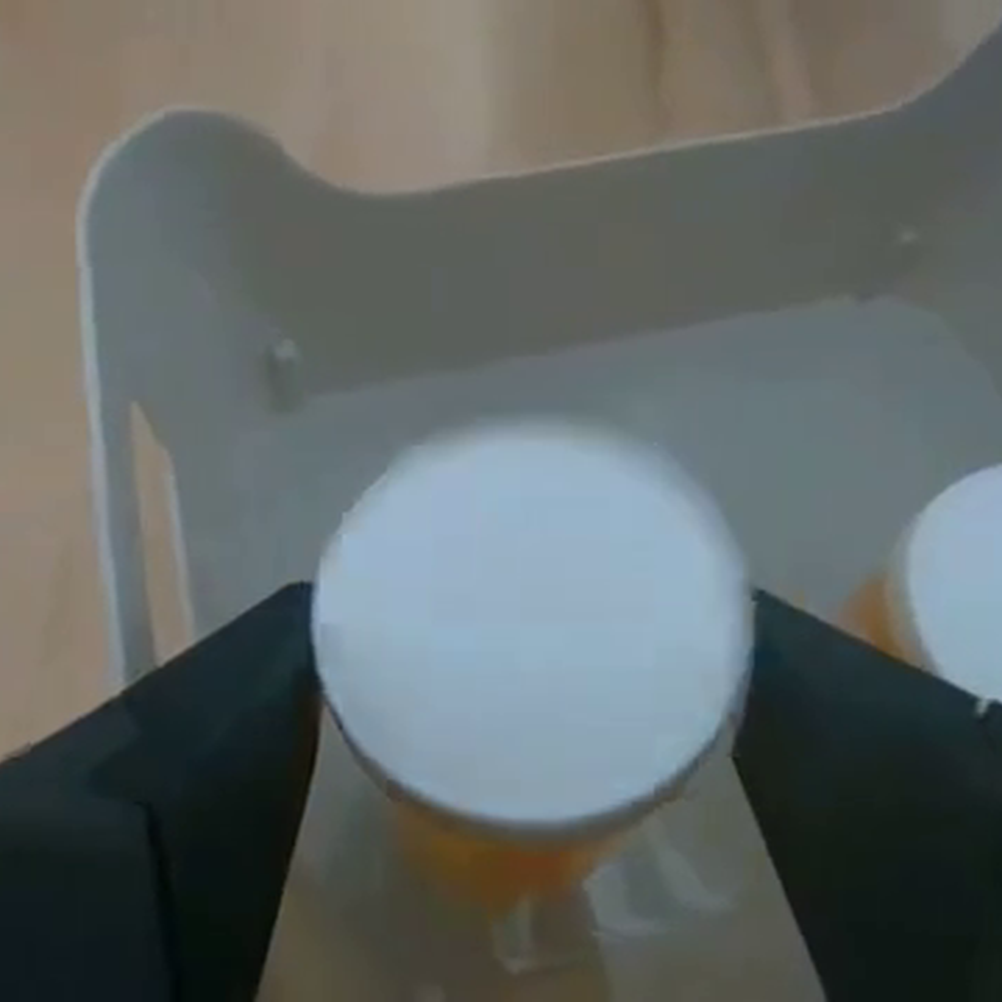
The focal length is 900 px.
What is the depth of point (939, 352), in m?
0.210
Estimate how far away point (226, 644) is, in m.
0.089
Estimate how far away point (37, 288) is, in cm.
21.4
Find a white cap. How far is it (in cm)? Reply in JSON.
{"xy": [533, 610], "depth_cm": 9.4}
